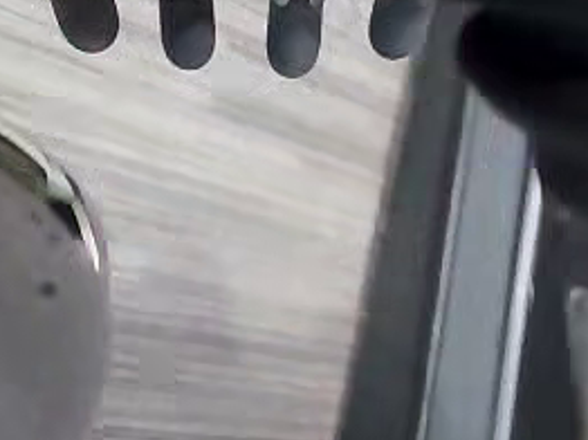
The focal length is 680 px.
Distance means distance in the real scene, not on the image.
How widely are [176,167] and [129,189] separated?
0.050 m

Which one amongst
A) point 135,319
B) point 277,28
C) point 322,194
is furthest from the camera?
point 322,194

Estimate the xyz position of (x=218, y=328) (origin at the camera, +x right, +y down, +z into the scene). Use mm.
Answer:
(-73, 106, 660)

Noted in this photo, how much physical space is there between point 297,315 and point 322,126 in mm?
200

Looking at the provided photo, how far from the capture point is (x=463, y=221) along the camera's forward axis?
0.715 m

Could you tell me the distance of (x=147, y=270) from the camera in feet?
2.020

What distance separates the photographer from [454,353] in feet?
2.351

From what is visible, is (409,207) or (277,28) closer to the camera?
(277,28)

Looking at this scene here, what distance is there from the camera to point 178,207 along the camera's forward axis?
63.1cm

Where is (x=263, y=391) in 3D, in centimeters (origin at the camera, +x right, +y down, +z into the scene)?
(-3.1, 17.5, 69.2)

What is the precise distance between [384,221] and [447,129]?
12.3 centimetres

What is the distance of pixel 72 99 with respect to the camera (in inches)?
22.70

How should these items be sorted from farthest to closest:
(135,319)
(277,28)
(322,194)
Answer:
(322,194)
(135,319)
(277,28)

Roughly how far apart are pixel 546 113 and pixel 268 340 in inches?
25.09

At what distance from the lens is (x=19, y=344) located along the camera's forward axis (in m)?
0.165

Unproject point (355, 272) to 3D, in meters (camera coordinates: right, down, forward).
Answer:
(0.068, 0.058, 0.753)

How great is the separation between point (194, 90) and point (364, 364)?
13.99 inches

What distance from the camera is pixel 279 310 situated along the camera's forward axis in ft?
2.291

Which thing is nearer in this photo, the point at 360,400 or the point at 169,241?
the point at 169,241

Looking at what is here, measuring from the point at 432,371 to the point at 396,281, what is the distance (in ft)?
0.382

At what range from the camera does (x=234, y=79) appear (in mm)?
661

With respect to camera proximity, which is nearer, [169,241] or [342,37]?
[169,241]

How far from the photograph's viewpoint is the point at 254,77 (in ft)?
2.210
